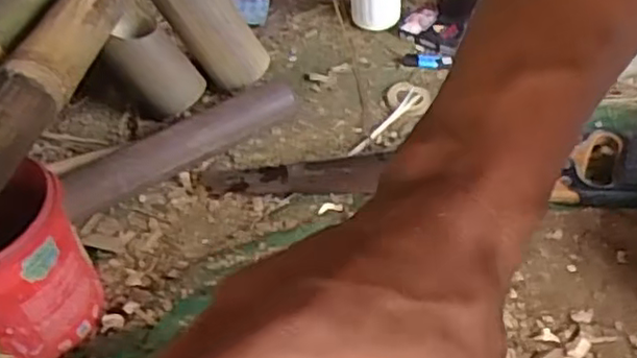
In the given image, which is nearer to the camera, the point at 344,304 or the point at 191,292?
the point at 344,304

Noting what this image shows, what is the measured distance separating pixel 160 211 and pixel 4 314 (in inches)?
8.92

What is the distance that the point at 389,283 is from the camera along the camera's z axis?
18.7 cm

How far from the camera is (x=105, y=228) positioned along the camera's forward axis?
0.779 metres

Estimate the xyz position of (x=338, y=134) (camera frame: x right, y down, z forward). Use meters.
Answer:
(0.027, -0.058, 0.874)

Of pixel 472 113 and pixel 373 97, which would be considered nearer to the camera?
pixel 472 113

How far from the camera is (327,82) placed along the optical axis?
0.935 m

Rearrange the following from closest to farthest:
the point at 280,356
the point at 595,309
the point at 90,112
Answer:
1. the point at 280,356
2. the point at 595,309
3. the point at 90,112

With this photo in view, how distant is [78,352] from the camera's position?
2.158 feet

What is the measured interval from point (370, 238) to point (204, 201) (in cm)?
62.1

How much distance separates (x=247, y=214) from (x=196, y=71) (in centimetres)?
21.6

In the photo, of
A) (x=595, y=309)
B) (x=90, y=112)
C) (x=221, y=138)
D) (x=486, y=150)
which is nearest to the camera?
(x=486, y=150)

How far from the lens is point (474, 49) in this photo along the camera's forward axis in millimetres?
255

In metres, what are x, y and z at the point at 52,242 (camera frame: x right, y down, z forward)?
(-0.221, 0.053, 0.607)

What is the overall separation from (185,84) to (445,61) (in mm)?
359

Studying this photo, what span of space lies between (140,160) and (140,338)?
206mm

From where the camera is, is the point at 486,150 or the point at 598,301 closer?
the point at 486,150

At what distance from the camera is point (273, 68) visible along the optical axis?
956mm

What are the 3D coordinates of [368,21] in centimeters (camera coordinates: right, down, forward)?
(7.6, -23.4, 101.2)

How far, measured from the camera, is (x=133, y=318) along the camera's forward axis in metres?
0.688

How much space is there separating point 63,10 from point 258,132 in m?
0.271

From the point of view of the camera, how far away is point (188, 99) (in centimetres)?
89.9

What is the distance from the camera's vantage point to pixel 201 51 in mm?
878
